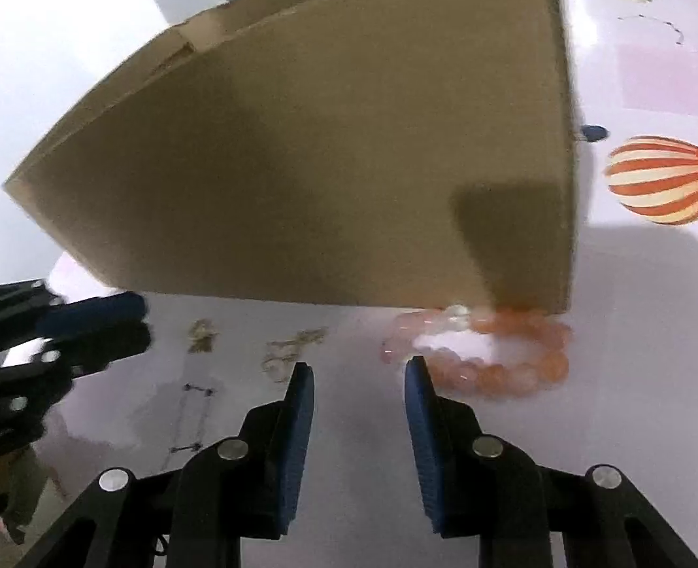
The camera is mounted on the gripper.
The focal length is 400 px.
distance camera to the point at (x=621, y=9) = 23.3 centimeters
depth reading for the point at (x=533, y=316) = 12.4 centimeters
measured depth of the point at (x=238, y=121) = 9.1 centimeters
